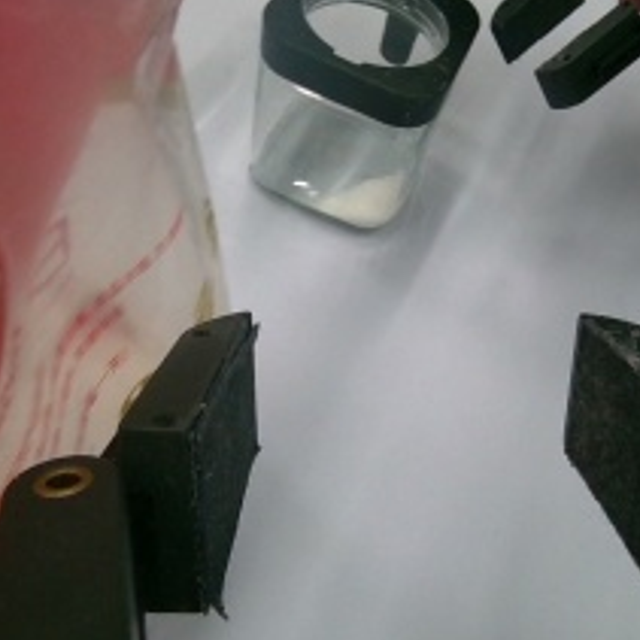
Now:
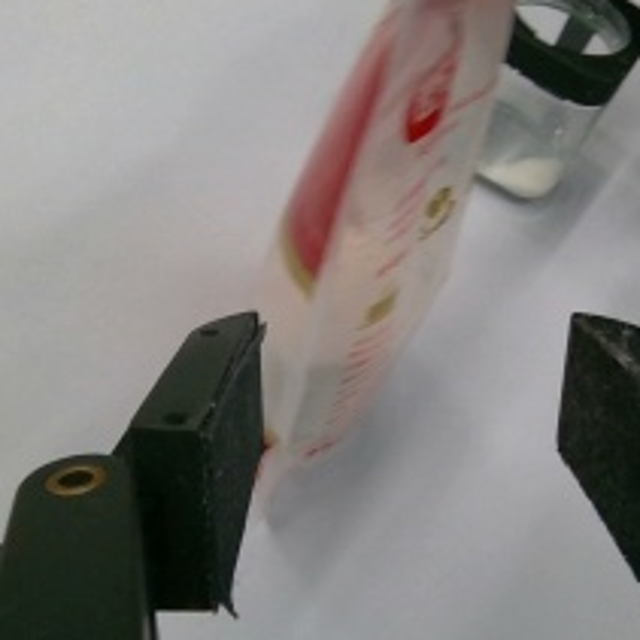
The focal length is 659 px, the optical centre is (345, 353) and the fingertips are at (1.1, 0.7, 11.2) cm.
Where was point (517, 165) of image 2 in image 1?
[354, 190]
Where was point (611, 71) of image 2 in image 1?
[429, 84]
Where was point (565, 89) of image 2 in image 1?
[382, 113]
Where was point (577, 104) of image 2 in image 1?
[400, 127]
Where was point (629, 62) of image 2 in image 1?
[453, 62]
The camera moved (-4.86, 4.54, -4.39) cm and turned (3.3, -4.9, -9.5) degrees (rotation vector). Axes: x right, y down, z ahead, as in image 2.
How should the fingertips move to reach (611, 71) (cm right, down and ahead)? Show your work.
Same point in image 1: (429, 84)
Lens distortion: small
Corrected for the turn = (429, 84) rotated by (-3.3, 4.9, 9.5) degrees = (525, 145)
Shift in x = 525 - 611 = -86 px
Pixels from centre = 525 - 345 = 180 px
Depth = (focal length · move right - pixels from centre · move ahead) / shift = (659 · (-4.86) - 180 · (-4.39)) / (-86) = (-3202.74 - (-790.2)) / (-86) = -2412.54 / (-86) = 28.1 cm
Right of the camera ≈ 11.4 cm
Down from the camera ≈ -12.1 cm
Offset = (right, down, depth) - fingertips = (11.4, -12.1, 28.1) - (1.1, 0.7, 11.2) = (10.3, -12.8, 16.9) cm
Would the fingertips close on that exact spot? no
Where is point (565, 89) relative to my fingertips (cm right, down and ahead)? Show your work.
Same point in image 1: (382, 113)
Lens distortion: small
Corrected for the turn = (382, 113) rotated by (-3.3, 4.9, 9.5) degrees = (473, 167)
Shift in x = 473 - 565 = -92 px
Pixels from centre = 473 - 345 = 128 px
Depth = (focal length · move right - pixels from centre · move ahead) / shift = (659 · (-4.86) - 128 · (-4.39)) / (-92) = (-3202.74 - (-561.92)) / (-92) = -2640.82 / (-92) = 28.7 cm
Right of the camera ≈ 9.7 cm
Down from the camera ≈ -11.6 cm
Offset = (right, down, depth) - fingertips = (9.7, -11.6, 28.7) - (1.1, 0.7, 11.2) = (8.6, -12.3, 17.5) cm
Would the fingertips close on that exact spot? no
